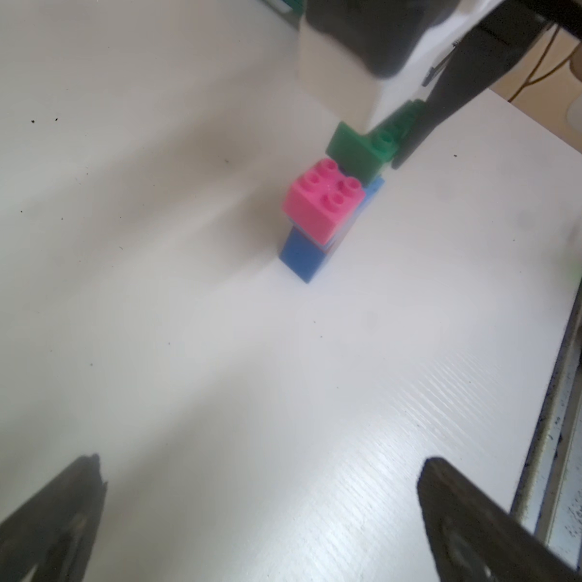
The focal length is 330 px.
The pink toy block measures 3.3 centimetres across.
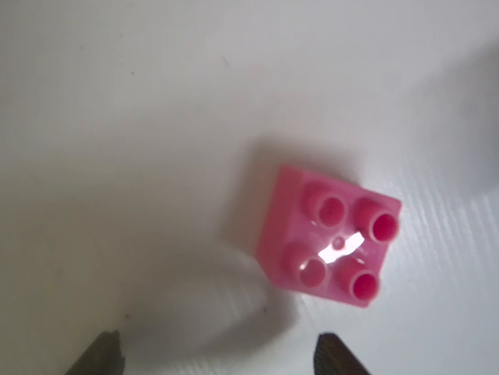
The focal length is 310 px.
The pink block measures 3.5 centimetres across.
